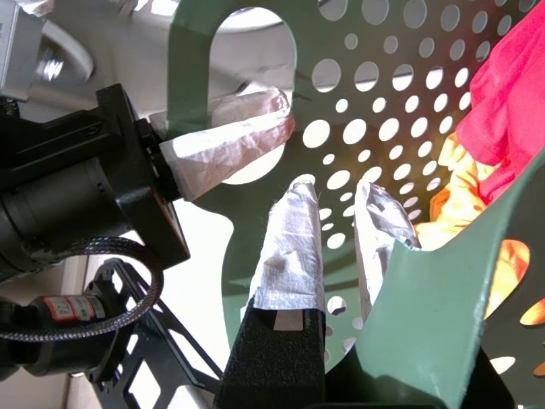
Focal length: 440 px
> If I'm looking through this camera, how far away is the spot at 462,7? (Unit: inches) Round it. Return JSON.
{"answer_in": 9}
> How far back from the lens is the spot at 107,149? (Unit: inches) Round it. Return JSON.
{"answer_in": 8}
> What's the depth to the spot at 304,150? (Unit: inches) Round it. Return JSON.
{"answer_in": 9}
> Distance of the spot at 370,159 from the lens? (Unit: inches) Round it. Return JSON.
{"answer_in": 10}
